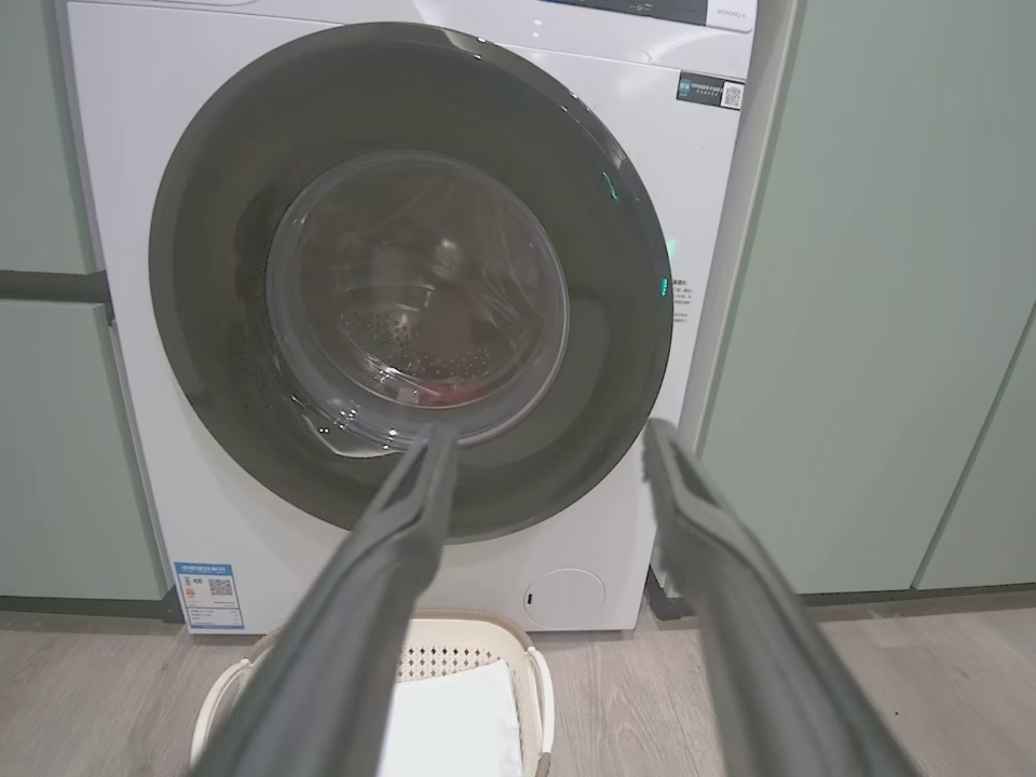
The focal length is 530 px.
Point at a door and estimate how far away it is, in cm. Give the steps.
Location: (210, 236)
Endpoints: (150, 254), (671, 304)
Size in pixels = √((671 − 150)² + (304 − 254)²) = 523 px
True size ≈ 49.4 cm
Distance = focal length × true size ÷ size in pixels = 530 × 49.4 ÷ 523 = 50.1 cm
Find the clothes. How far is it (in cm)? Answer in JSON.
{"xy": [439, 393], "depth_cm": 61.6}
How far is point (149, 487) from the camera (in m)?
0.60
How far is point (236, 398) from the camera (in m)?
0.54
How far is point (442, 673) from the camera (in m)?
0.63
